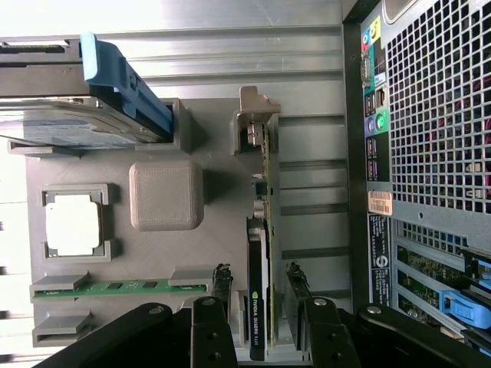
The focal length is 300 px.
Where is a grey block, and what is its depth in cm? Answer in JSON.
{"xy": [166, 188], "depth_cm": 12.2}
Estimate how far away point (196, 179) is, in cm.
12.5
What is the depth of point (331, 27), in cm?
26.7
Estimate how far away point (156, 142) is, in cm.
22.6
